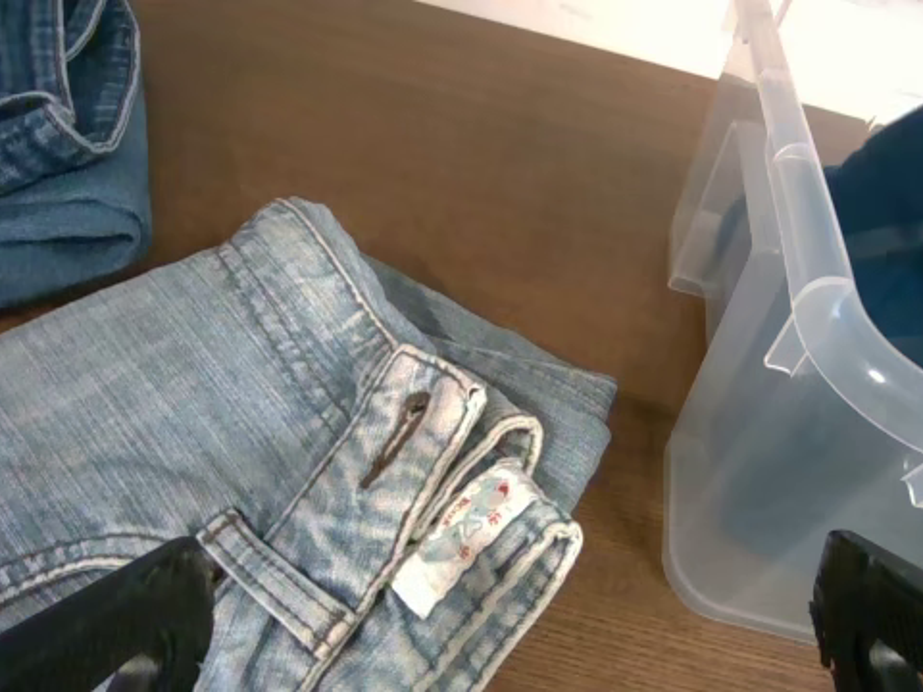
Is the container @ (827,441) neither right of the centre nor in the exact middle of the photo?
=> no
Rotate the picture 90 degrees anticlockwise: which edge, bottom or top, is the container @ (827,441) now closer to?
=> top
